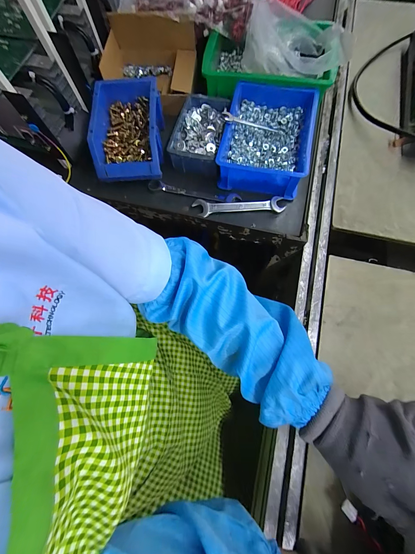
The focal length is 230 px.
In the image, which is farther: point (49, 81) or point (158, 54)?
point (158, 54)

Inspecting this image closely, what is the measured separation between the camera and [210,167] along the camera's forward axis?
0.418 meters

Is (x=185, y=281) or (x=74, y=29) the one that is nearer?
(x=185, y=281)

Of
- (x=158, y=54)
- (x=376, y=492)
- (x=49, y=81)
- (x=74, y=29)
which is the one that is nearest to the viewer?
(x=376, y=492)

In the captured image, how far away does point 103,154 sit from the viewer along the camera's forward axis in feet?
1.369

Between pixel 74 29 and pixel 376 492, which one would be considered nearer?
pixel 376 492

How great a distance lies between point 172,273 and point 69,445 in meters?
0.159

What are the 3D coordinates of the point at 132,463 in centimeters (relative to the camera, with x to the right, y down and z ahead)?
(-6.9, 17.1, 21.2)

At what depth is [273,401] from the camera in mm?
230

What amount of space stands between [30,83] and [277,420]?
0.592 meters

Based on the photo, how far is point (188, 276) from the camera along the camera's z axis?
23.1 cm

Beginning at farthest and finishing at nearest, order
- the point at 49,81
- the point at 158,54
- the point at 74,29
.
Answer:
the point at 158,54 > the point at 74,29 > the point at 49,81

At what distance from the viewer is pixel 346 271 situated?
38.1 cm

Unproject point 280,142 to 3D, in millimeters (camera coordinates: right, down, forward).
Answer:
(134, -245, 423)

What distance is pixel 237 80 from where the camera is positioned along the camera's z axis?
16.37 inches

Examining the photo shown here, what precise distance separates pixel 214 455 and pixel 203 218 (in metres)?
0.452

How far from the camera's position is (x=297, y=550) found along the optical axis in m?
0.239

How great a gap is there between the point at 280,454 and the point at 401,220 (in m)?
0.417

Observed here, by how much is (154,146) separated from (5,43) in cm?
28.6

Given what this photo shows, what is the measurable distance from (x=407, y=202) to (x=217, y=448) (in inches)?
22.85

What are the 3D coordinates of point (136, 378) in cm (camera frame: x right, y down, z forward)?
(-6.8, 9.8, 22.2)

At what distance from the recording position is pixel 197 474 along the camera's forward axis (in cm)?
40.8

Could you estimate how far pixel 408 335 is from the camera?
0.343 meters
